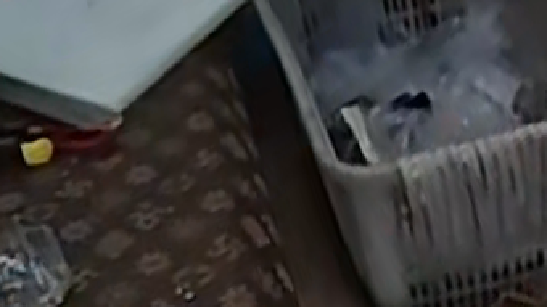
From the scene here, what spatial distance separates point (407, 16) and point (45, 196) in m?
1.33

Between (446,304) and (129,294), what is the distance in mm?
986

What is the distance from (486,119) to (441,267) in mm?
385

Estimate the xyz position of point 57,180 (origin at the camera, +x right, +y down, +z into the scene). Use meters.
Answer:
(-0.154, 0.020, 0.784)

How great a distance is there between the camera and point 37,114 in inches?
32.99

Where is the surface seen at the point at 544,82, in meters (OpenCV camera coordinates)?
(0.432, -0.114, 1.812)

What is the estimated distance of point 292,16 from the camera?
74.13 inches

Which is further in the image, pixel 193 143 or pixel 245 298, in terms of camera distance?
pixel 193 143

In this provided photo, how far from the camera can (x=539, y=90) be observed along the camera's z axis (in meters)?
1.81

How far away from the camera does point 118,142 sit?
2.632 ft

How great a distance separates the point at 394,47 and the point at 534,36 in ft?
0.79

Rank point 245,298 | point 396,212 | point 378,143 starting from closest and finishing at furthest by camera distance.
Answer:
point 245,298 → point 396,212 → point 378,143

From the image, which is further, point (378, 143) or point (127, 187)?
point (378, 143)

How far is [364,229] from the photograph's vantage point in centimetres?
149.1

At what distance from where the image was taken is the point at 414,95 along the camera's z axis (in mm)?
1879

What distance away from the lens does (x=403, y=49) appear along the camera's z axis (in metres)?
1.95

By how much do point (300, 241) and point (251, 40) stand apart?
0.29 m

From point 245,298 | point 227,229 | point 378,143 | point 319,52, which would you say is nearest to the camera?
point 245,298

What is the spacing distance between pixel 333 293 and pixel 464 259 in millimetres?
190

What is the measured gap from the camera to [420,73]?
1.91 metres

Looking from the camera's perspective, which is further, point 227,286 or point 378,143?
point 378,143

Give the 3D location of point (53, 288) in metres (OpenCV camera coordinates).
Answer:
(-0.134, 0.083, 0.674)

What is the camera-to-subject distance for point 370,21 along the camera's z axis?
1.97m
